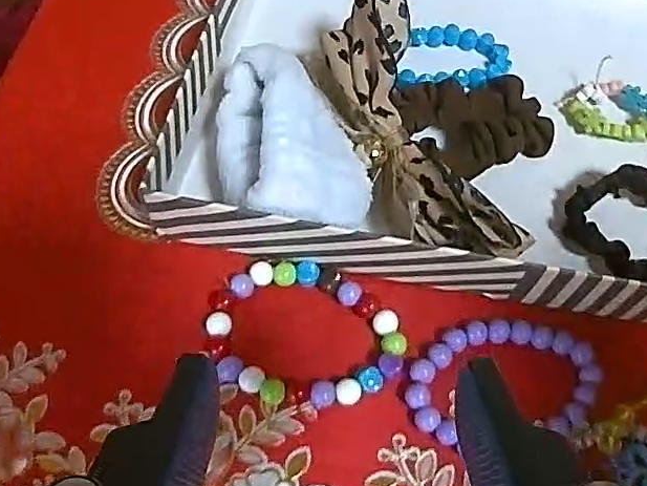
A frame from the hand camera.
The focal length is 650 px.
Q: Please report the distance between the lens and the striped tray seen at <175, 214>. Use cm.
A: 24.1
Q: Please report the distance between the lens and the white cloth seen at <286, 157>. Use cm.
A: 23.0
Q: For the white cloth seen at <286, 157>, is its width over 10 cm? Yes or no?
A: No
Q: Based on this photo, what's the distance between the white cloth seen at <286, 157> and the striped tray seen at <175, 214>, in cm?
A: 4.9
